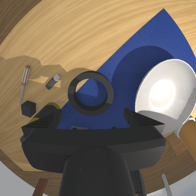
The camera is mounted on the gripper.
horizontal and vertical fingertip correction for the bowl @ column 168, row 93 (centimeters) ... right by 20.2, up by 0.6
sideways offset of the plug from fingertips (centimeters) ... left by 9.4
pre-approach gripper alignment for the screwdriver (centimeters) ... left by 18.1, up by 3.6
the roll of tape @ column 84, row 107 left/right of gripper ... left
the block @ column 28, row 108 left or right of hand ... left
